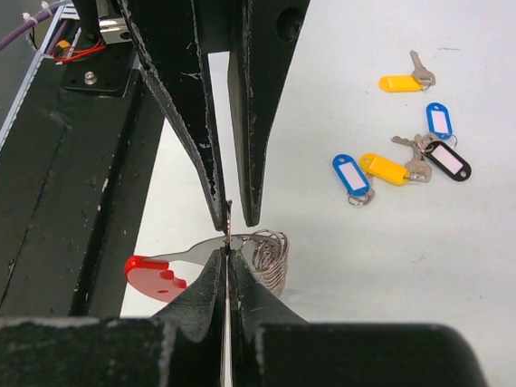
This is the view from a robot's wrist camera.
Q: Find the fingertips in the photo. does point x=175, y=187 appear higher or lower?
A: Higher.
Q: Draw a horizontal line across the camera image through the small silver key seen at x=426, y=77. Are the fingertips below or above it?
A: Below.
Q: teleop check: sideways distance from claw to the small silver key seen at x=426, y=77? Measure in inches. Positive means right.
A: 8.6
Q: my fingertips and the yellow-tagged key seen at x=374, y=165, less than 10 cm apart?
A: No.
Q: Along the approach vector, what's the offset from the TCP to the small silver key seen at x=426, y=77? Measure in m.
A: 0.282
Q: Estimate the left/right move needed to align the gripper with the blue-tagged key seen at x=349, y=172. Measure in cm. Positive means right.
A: 11.6
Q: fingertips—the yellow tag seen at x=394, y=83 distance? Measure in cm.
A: 33.7
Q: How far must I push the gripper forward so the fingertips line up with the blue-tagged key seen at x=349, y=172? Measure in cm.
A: 16.7
